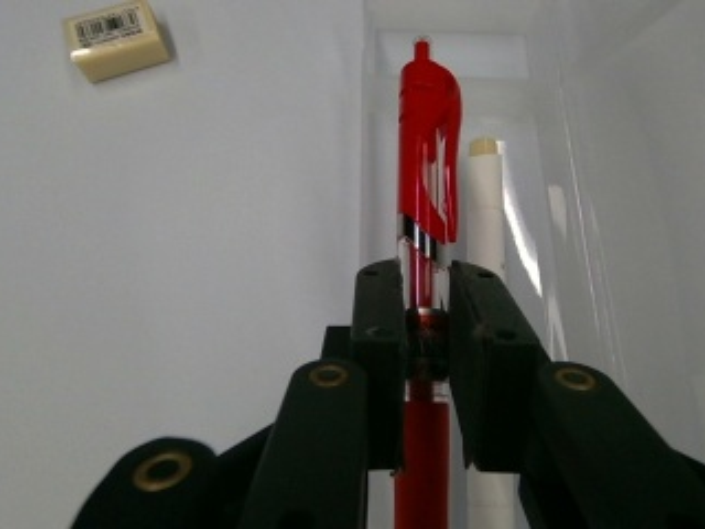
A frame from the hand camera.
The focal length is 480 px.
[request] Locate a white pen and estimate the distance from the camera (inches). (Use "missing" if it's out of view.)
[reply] (483, 208), 6 inches
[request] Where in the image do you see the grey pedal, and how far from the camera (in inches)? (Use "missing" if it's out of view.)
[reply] missing
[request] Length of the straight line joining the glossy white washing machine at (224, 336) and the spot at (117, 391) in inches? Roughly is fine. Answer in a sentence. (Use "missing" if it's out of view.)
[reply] missing
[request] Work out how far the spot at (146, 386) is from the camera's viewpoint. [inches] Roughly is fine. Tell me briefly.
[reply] 6 inches or so.
